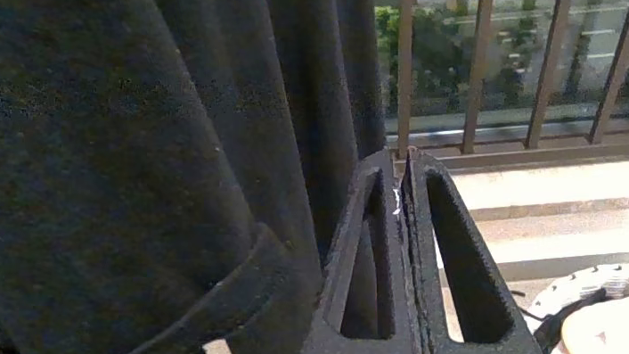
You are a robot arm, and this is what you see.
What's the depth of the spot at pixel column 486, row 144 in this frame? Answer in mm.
approximately 1148 millimeters

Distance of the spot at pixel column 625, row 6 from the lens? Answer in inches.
approximately 37.7 inches

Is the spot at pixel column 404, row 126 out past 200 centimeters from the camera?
no

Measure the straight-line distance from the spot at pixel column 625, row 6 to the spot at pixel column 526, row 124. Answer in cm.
approximately 27.2 centimeters

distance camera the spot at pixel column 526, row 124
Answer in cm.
approximately 112.5 centimeters

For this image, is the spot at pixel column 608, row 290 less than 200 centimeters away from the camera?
yes

